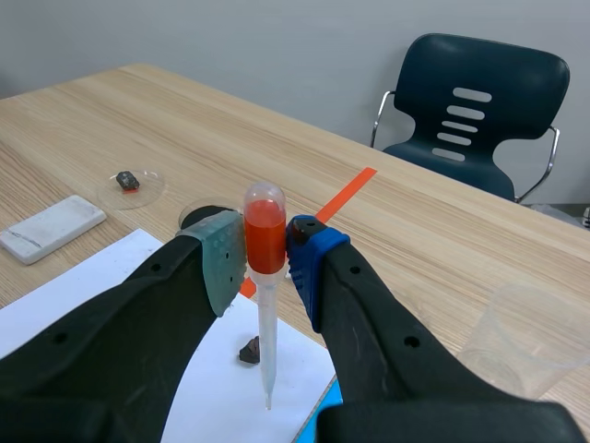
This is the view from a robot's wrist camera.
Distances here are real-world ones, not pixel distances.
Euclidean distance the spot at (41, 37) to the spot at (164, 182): 90.8 cm
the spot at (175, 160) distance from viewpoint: 57.9 cm
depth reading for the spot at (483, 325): 31.9 cm
